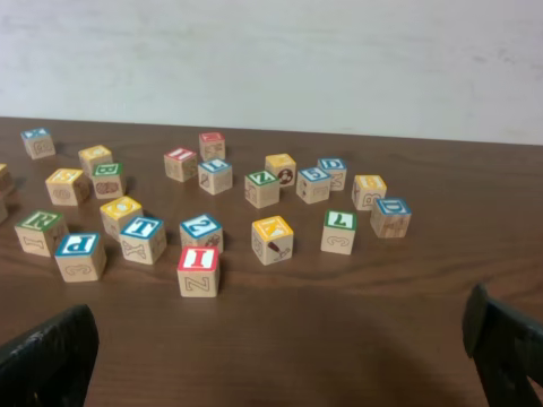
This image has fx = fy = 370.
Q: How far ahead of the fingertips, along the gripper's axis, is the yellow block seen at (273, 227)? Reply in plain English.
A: Still 22.5 cm.
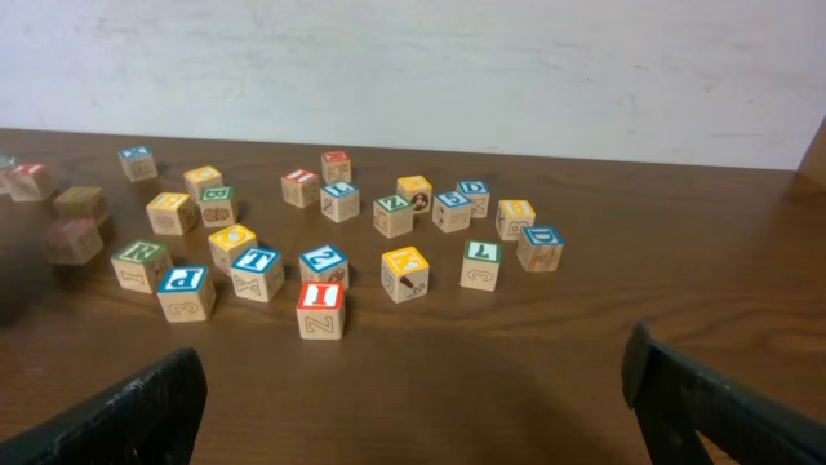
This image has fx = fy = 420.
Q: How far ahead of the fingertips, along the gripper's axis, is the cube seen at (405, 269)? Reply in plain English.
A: Still 21.5 cm.
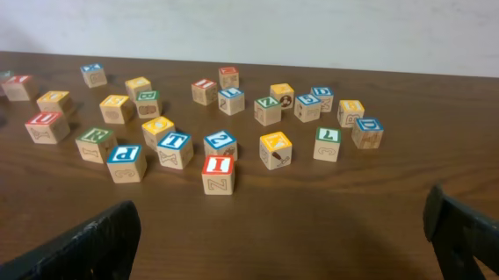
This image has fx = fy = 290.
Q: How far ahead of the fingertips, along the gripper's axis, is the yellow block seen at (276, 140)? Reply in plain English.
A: Still 22.5 cm.
